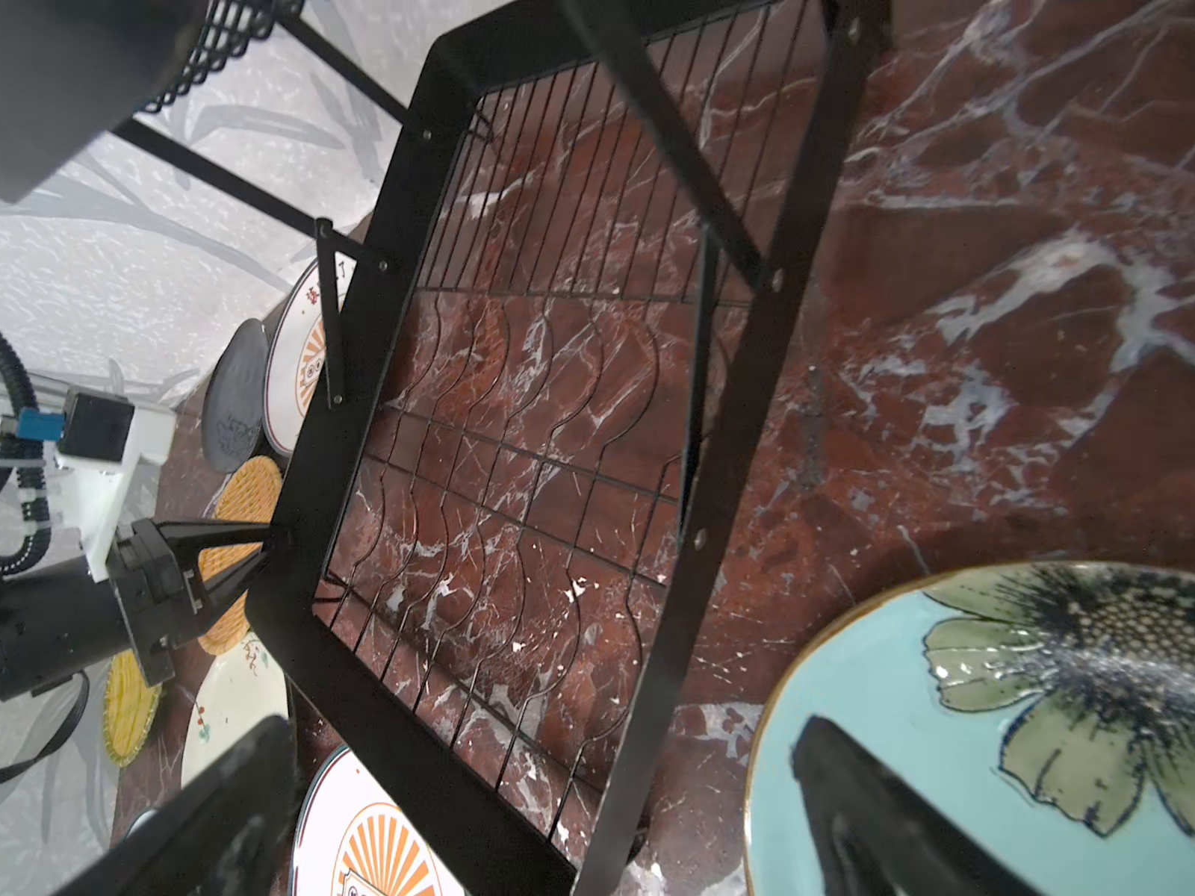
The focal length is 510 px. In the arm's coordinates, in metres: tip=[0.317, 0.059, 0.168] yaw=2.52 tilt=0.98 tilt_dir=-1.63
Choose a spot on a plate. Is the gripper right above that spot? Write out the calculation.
Plate: pixel (1062, 695)
Where the gripper would land: (768, 673)
Error right in the picture ≈ 0.089 m
Error up in the picture ≈ -0.002 m
Picture right, in the arm's axes = (cos(yaw), sin(yaw)) = (cos(2.52), sin(2.52)) = (-0.813, 0.582)
Picture up, in the arm's axes = (-sin(yaw), cos(yaw)) = (-0.582, -0.813)
Move = error right · picture right + error up · picture up = 0.089 · (-0.813, 0.582) + (-0.002) · (-0.582, -0.813) = (-0.071, 0.053) m
Target = tip + move = (0.317, 0.059) + (-0.071, 0.053) = (0.246, 0.112) m
Length of the move = √((-0.071)² + 0.053²) = 0.089 m
Lined up (within 0.02 m)? 0.089 ≥ 0.02, so no
